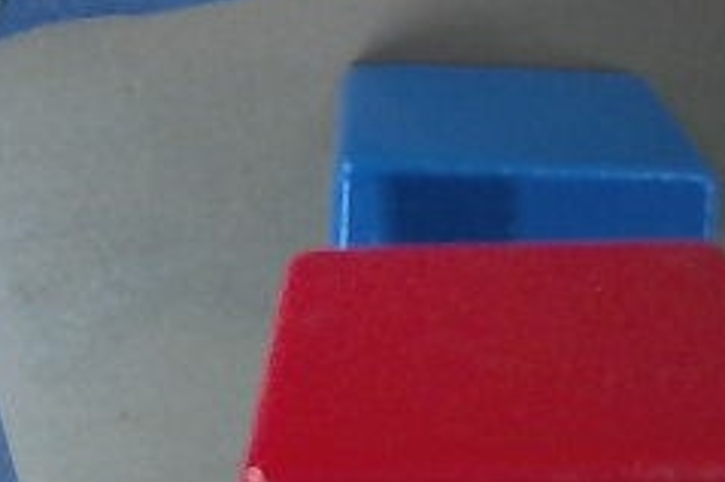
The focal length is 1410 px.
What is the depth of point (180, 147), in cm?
23.0
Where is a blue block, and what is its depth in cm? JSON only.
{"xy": [456, 156], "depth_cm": 18.5}
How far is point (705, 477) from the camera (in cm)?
11.4
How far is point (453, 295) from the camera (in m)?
0.14
